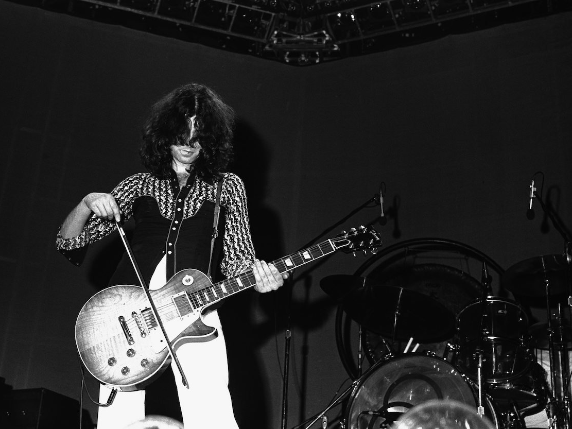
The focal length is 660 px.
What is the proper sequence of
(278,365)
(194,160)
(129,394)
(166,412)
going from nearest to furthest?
(129,394)
(194,160)
(166,412)
(278,365)

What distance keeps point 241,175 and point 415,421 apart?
2488mm

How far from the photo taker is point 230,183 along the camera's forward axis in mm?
3026

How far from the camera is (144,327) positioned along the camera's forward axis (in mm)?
2565

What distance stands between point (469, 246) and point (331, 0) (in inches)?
87.2

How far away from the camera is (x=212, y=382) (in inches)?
98.7

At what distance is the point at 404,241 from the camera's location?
4982mm

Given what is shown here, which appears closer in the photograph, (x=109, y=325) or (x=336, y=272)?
(x=109, y=325)

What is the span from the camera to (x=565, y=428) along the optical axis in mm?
3627

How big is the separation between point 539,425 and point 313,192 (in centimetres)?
236

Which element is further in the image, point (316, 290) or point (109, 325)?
point (316, 290)

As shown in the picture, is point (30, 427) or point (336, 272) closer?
point (30, 427)

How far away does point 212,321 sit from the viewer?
266cm

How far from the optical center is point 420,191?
5.12 m

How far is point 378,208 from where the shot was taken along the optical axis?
5099 mm

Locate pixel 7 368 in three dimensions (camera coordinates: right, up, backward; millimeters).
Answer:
(-1777, -984, -4231)

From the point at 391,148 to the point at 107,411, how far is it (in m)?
3.43

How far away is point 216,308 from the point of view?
2683 mm

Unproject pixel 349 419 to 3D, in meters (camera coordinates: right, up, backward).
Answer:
(0.35, -1.11, -3.56)

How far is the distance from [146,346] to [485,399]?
1.84 m

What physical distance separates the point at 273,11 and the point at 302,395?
2990mm

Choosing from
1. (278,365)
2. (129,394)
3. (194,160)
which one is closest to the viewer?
(129,394)

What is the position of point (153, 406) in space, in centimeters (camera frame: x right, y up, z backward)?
(-81, -118, -403)
